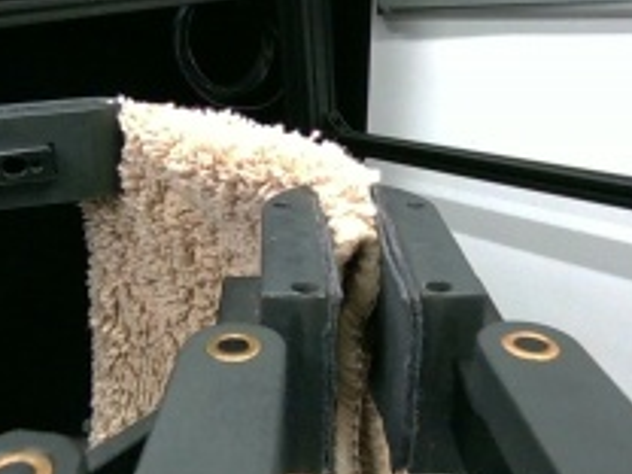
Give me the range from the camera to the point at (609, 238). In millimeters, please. That's 1307 millimeters.
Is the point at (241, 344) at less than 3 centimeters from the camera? No
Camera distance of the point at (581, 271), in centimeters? 137.3 centimeters.
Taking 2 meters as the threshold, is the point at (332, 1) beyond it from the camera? No
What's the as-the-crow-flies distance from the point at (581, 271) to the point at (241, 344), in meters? Approximately 1.414 meters.
